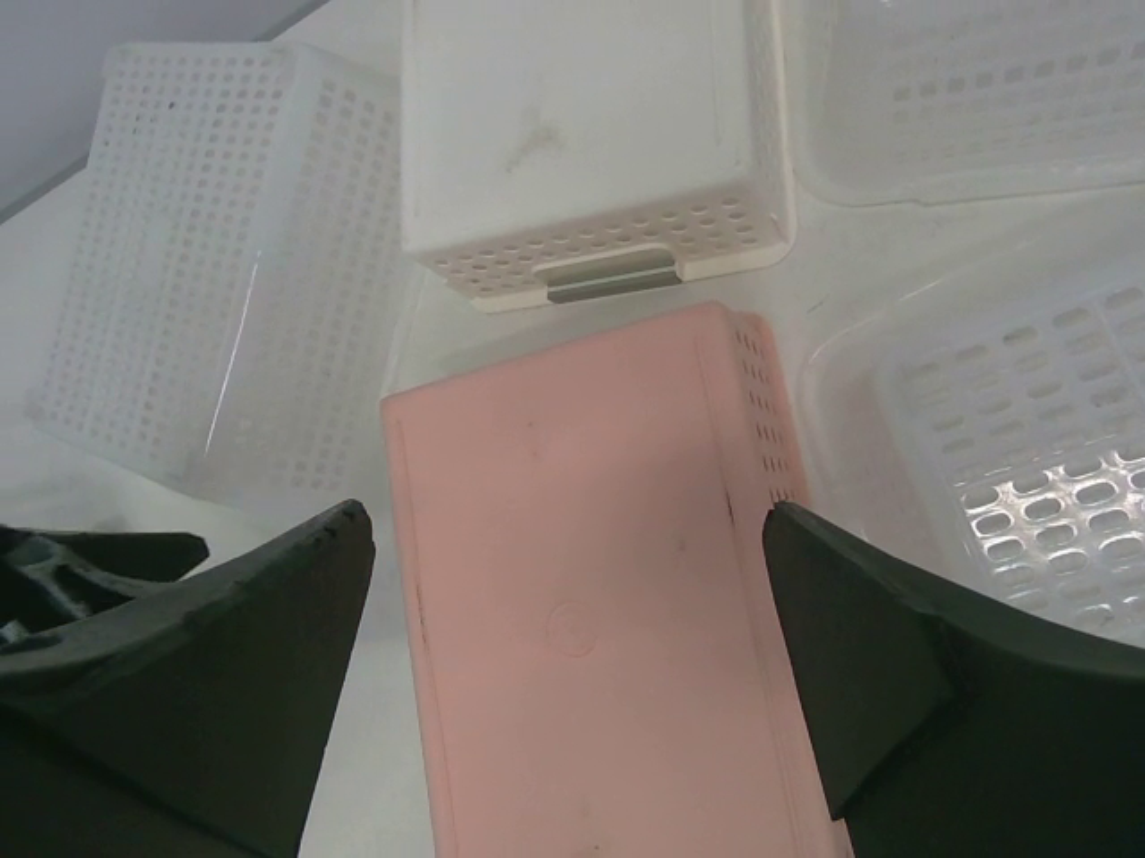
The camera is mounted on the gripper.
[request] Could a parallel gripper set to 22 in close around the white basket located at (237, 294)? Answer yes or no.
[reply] Yes
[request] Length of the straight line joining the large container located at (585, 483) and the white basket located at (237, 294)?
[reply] 10.2 in
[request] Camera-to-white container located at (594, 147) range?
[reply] 13.0 in
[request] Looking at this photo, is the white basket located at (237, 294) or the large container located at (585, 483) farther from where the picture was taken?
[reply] The white basket
